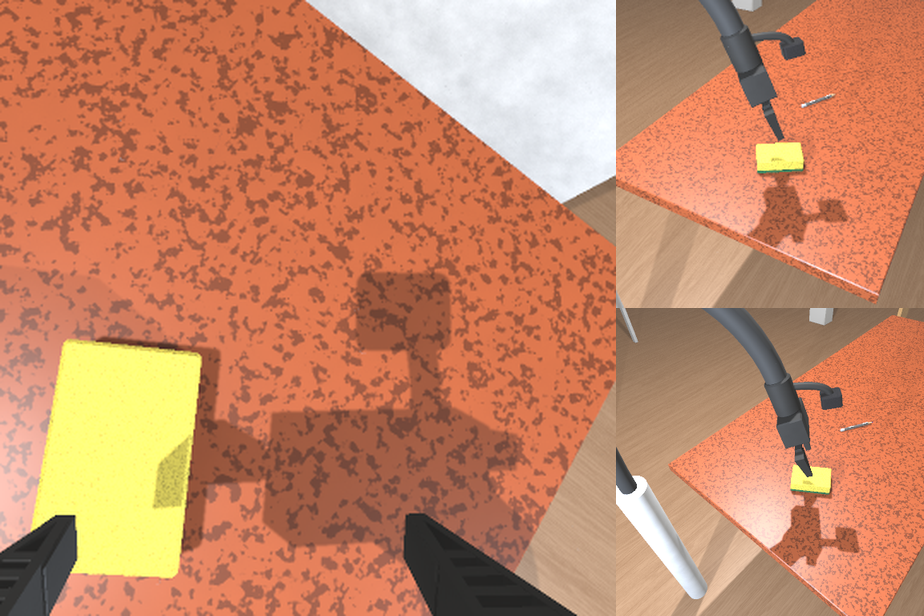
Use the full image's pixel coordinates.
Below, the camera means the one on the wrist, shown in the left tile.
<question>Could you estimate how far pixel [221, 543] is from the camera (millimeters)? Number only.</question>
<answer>244</answer>
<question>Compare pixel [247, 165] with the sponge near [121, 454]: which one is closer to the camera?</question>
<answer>sponge near [121, 454]</answer>
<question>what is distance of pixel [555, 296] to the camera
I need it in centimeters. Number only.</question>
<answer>33.0</answer>
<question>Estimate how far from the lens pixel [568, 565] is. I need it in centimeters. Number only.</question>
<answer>113.8</answer>
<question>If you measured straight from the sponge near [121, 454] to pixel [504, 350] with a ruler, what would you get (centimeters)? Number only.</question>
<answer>22.9</answer>
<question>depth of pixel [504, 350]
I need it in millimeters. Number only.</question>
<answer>312</answer>
